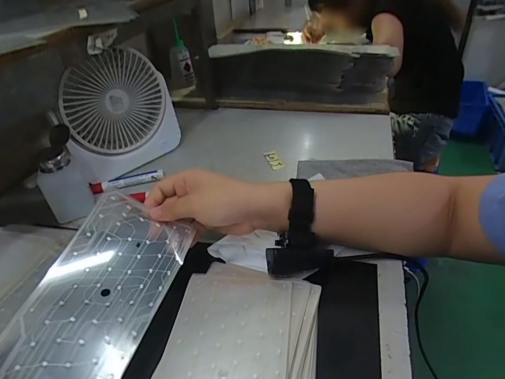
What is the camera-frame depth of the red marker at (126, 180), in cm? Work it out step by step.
Opposite edges: (90, 189), (163, 174)
Real size parallel to the image plane ≈ 12.1 cm
Size in pixels = √((163 - 90)² + (189 - 174)²) = 75 px
Focal length ≈ 340 px
Depth = focal length · real size / size in pixels = 340 · 12.1 / 75 = 54.9 cm
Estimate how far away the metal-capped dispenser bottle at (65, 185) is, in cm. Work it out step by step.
Opposite edges: (57, 170), (79, 219)
Real size parallel to the image plane ≈ 7.7 cm
Size in pixels = √((79 - 57)² + (219 - 170)²) = 54 px
Depth = focal length · real size / size in pixels = 340 · 7.7 / 54 = 48.5 cm
